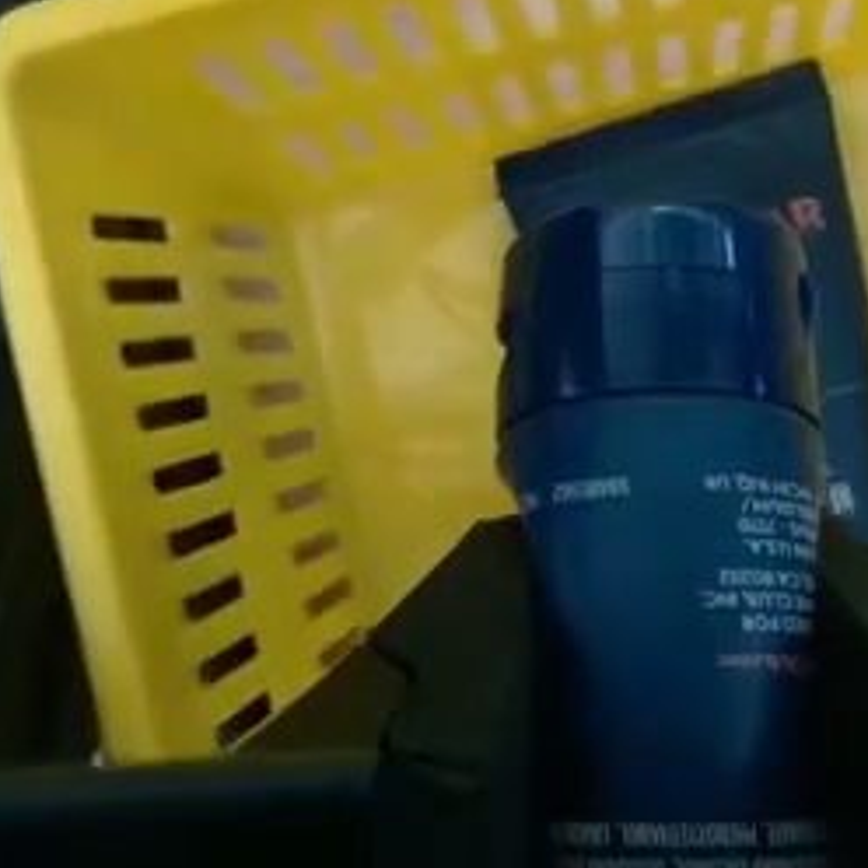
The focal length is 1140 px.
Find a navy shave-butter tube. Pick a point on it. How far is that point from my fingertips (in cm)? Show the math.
Where the fingertips would meet: pixel (660, 544), depth: about 11.0 cm
Navy shave-butter tube: pixel (659, 379), depth: about 8.9 cm
Ahead = object depth - fingertip depth = 8.9 - 11.0 = -2.1 cm
Right of the fingertips: about -0.2 cm
Down from the fingertips: about -1.6 cm
Straight-line distance = sqrt(ahead^2 + right^2 + down^2) = sqrt((-2.1)^2 + (-0.2)^2 + (-1.6)^2) = 2.6 cm
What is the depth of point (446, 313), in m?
0.162
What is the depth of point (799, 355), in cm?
9.4
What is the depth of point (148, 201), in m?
0.129
